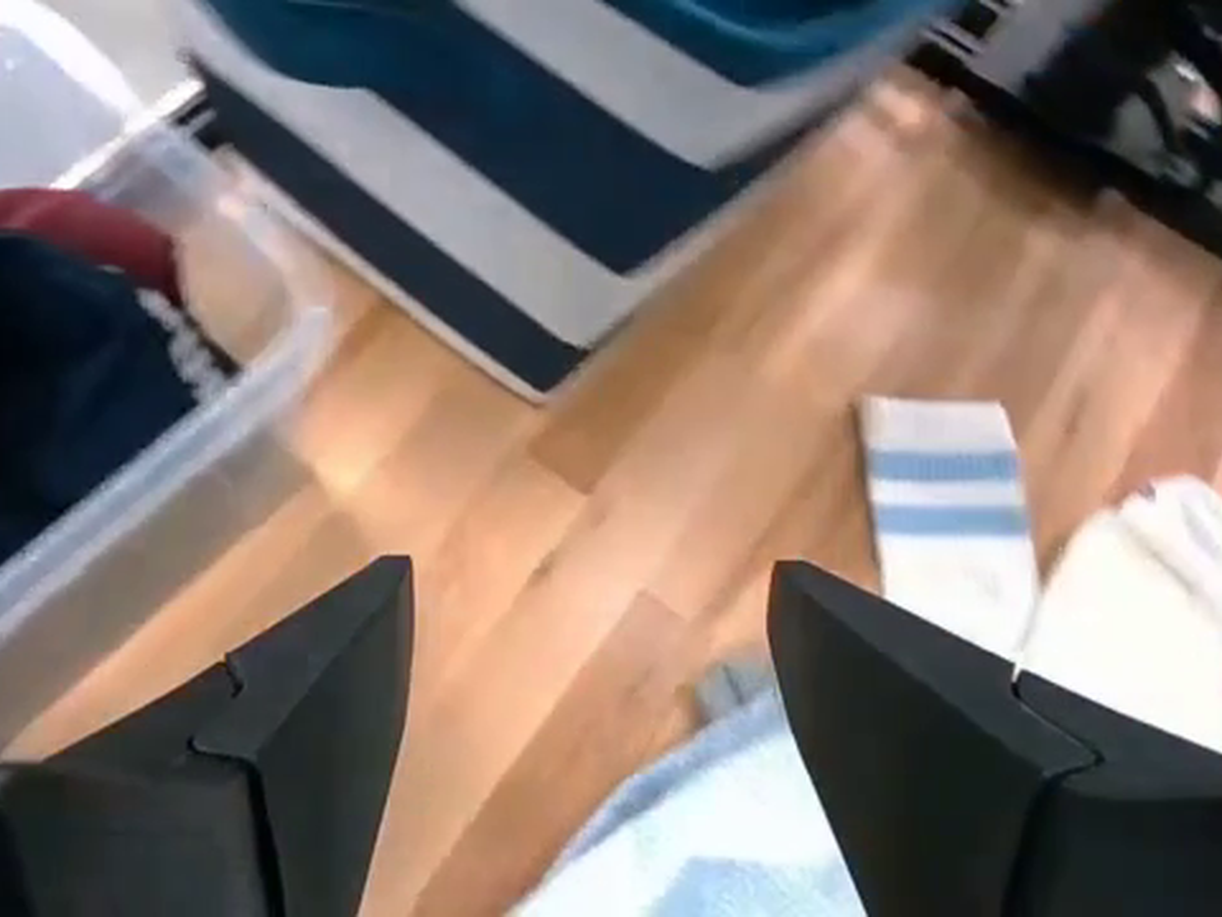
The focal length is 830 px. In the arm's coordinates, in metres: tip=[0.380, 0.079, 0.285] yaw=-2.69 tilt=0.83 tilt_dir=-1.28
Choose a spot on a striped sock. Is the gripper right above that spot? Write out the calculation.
Striped sock: pixel (938, 444)
Where the gripper would land: (431, 796)
Gap right in the picture ≈ 0.261 m
Gap up in the picture ≈ 0.178 m
Picture right, in the arm's axes = (cos(yaw), sin(yaw)) = (cos(-2.69), sin(-2.69)) = (-0.900, -0.436)
Picture up, in the arm's axes = (-sin(yaw), cos(yaw)) = (0.436, -0.900)
Move = gap right × picture right + gap up × picture up = 0.261 × (-0.900, -0.436) + 0.178 × (0.436, -0.900) = (-0.157, -0.274) m
New position = tip + move = (0.380, 0.079) + (-0.157, -0.274) = (0.223, -0.195) m
Length of the move = √((-0.157)² + (-0.274)²) = 0.316 m
Lined up (within 0.02 m)? 0.316 ≥ 0.02, so no
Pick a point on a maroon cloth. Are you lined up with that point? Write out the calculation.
Maroon cloth: pixel (80, 225)
Where the gripper would land: (431, 796)
Gap right in the picture ≈ -0.149 m
Gap up in the picture ≈ 0.181 m
Picture right, in the arm's axes = (cos(yaw), sin(yaw)) = (cos(-2.69), sin(-2.69)) = (-0.900, -0.436)
Picture up, in the arm's axes = (-sin(yaw), cos(yaw)) = (0.436, -0.900)
Move = gap right × picture right + gap up × picture up = -0.149 × (-0.900, -0.436) + 0.181 × (0.436, -0.900) = (0.213, -0.098) m
New position = tip + move = (0.380, 0.079) + (0.213, -0.098) = (0.593, -0.019) m
Length of the move = √(0.213² + (-0.098)²) = 0.234 m
Lined up (within 0.02 m)? 0.234 ≥ 0.02, so no
